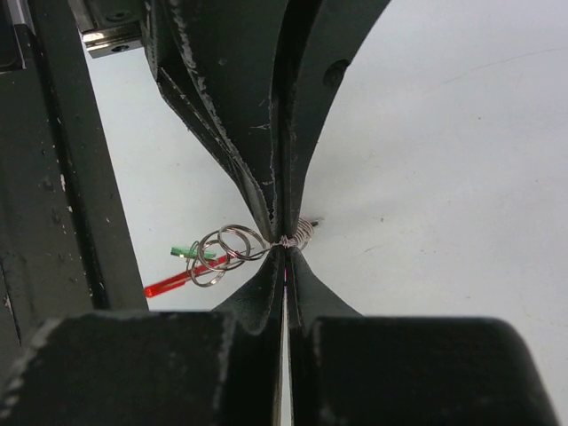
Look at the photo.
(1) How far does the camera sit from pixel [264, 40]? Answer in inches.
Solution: Pixel [264, 40] sits 3.4 inches from the camera.
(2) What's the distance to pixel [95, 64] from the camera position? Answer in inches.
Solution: Looking through the camera, pixel [95, 64] is about 12.9 inches away.
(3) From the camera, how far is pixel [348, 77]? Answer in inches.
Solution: Measured from the camera, pixel [348, 77] is 15.2 inches away.
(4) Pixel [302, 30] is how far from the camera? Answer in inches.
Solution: Along the camera's viewing axis, pixel [302, 30] is 3.5 inches out.
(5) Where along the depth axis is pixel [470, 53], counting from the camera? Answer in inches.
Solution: Measured from the camera, pixel [470, 53] is 16.8 inches away.
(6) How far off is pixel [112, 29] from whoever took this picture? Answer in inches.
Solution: From where the picture was taken, pixel [112, 29] is about 4.8 inches away.
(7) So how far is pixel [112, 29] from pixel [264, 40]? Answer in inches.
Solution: The real-world distance between pixel [112, 29] and pixel [264, 40] is approximately 2.7 inches.
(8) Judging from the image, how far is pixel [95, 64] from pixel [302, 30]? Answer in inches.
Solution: Measured point to point, pixel [95, 64] and pixel [302, 30] are 12.6 inches apart.
